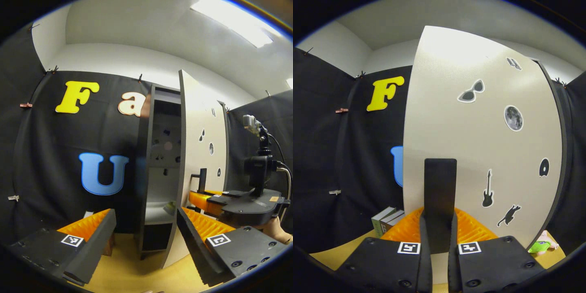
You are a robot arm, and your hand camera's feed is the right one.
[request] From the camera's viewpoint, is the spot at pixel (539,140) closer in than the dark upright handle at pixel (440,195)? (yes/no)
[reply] No.
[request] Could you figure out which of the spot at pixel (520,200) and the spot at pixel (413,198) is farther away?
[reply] spot at pixel (520,200)
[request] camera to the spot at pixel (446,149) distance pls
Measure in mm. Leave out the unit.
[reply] 165
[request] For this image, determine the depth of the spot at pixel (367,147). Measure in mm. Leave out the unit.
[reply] 770
